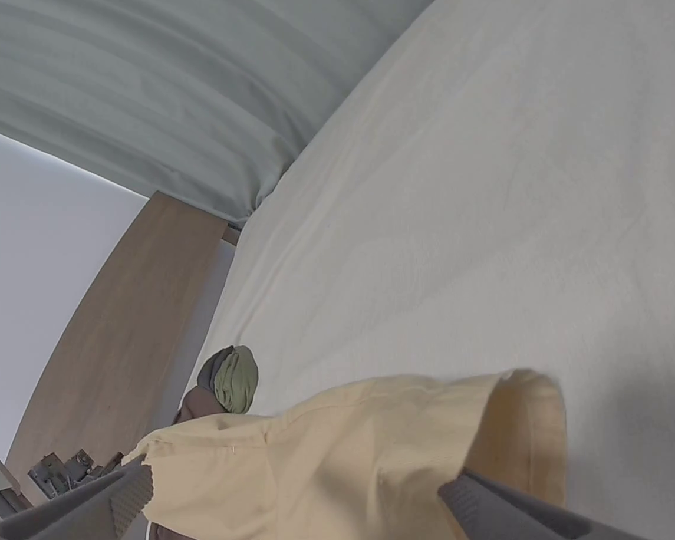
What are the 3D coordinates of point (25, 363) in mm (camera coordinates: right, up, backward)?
(-1052, -280, -675)

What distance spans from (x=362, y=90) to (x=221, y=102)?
536 millimetres

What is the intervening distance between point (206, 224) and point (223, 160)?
1.039 ft

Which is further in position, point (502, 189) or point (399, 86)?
point (399, 86)

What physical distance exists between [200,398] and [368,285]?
43.6cm

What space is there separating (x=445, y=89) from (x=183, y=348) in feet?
3.623

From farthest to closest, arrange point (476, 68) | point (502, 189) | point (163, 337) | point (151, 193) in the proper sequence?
point (151, 193) → point (163, 337) → point (476, 68) → point (502, 189)

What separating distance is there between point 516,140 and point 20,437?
1269 millimetres

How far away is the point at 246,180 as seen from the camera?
1.292m

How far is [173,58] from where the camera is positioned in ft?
2.942

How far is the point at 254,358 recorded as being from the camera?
53.3 cm

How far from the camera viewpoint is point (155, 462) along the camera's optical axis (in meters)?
0.258

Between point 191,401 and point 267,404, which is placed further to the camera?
point 191,401

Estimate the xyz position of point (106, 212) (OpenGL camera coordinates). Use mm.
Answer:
(-1046, 301, -1171)

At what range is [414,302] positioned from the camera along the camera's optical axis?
268mm

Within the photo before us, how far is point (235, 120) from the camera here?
1088mm

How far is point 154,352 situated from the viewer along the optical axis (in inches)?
36.35

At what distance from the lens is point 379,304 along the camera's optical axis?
30.8 centimetres

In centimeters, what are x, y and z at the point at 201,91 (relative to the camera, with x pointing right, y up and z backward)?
(-47.2, 67.5, -99.0)

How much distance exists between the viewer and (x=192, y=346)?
3.456 feet

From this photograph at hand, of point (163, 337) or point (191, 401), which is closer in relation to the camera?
point (191, 401)

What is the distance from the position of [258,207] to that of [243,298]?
682 millimetres

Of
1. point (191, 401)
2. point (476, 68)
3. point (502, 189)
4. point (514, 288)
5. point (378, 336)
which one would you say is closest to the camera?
point (514, 288)
